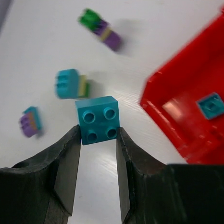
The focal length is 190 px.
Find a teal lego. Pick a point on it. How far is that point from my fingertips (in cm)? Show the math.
Where the fingertips would meet: at (98, 131), depth ≈ 14.9 cm
Teal lego: at (212, 106), depth ≈ 28.7 cm
Ahead = object depth - fingertip depth = 28.7 - 14.9 = 13.8 cm
Right of the fingertips ≈ 16.9 cm
Down from the fingertips ≈ -2.0 cm
Total distance = sqrt(ahead^2 + right^2 + down^2) = sqrt(13.8^2 + 16.9^2 + (-2.0)^2) = 21.9 cm
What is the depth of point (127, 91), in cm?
38.5
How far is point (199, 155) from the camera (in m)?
0.248
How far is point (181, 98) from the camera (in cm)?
32.9
